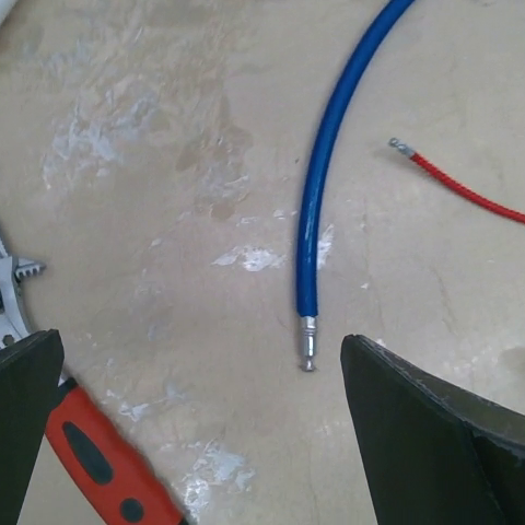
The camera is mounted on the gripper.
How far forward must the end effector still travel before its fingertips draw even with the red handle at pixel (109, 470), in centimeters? Approx. 0.7 centimeters
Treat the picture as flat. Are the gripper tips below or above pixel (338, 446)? Above
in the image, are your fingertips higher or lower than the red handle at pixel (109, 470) Higher
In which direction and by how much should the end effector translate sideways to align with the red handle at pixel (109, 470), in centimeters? Left 5.5 centimeters
